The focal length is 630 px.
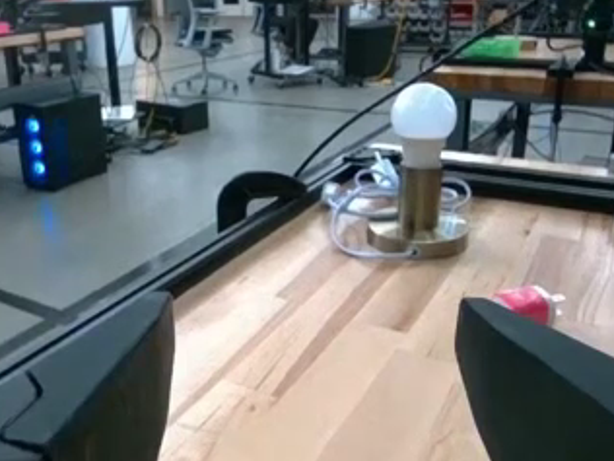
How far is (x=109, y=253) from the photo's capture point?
2410 millimetres

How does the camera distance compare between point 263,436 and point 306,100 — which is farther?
point 306,100

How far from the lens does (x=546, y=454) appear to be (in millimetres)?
83

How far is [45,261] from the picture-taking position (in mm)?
2354

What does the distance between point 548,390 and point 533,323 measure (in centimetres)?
1.6

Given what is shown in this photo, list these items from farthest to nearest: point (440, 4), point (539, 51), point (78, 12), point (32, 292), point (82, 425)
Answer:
point (440, 4)
point (78, 12)
point (32, 292)
point (539, 51)
point (82, 425)

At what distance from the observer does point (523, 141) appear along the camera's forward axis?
2269 millimetres

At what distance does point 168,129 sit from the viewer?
4118 mm

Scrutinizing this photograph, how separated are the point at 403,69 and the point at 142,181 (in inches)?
91.33

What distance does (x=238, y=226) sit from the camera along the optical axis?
0.633 m

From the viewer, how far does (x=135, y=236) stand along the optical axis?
2.575m

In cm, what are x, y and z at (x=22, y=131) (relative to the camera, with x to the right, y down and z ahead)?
(-145.4, -50.5, 309.7)

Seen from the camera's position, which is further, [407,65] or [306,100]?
[306,100]

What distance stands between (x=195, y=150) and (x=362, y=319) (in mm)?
3380

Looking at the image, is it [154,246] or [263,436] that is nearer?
[263,436]

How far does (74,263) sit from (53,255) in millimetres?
126

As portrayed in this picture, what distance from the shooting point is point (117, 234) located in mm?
2600

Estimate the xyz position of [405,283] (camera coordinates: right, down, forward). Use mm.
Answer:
(82, 45, 547)

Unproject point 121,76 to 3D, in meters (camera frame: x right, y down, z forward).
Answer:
(-1.353, -1.115, 4.470)

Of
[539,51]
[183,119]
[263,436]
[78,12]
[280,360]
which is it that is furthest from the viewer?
[183,119]

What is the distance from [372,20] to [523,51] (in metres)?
3.234

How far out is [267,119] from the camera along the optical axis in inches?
174.17

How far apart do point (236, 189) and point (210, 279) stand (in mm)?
151
